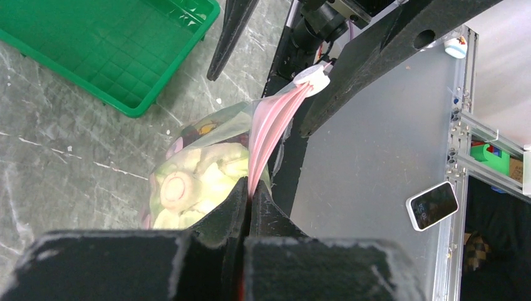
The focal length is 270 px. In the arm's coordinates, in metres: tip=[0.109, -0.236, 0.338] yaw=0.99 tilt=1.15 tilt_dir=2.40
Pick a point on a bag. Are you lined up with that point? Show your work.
Bag: pixel (220, 150)
Going straight down, the gripper lands at: (193, 204)
Gap right in the picture ~ -0.008 m, after correcting for the viewing angle (in raw pixels, the point is right of the landing spot)
Gap up in the picture ~ 0.033 m
Picture right, in the arm's axes = (cos(yaw), sin(yaw)) = (cos(0.99), sin(0.99)) = (0.549, 0.836)
Picture up, in the arm's axes = (-sin(yaw), cos(yaw)) = (-0.836, 0.549)
Move = gap right * picture right + gap up * picture up = -0.008 * (0.549, 0.836) + 0.033 * (-0.836, 0.549) = (-0.032, 0.011) m
Goal = tip + move = (0.109, -0.236) + (-0.032, 0.011) = (0.077, -0.225) m
Distance to move = sqrt((-0.032)**2 + 0.011**2) = 0.034 m
Lined up (within 0.02 m)? 0.034 >= 0.02, so no
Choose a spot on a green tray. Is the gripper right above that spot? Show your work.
Green tray: pixel (116, 44)
Going straight down, the gripper lands at: (193, 204)
Gap right in the picture ~ -0.146 m
Gap up in the picture ~ 0.258 m
Picture right, in the arm's axes = (cos(yaw), sin(yaw)) = (cos(0.99), sin(0.99)) = (0.549, 0.836)
Picture up, in the arm's axes = (-sin(yaw), cos(yaw)) = (-0.836, 0.549)
Move = gap right * picture right + gap up * picture up = -0.146 * (0.549, 0.836) + 0.258 * (-0.836, 0.549) = (-0.296, 0.020) m
Goal = tip + move = (0.109, -0.236) + (-0.296, 0.020) = (-0.187, -0.216) m
Distance to move = sqrt((-0.296)**2 + 0.020**2) = 0.297 m
Lined up (within 0.02 m)? 0.297 >= 0.02, so no
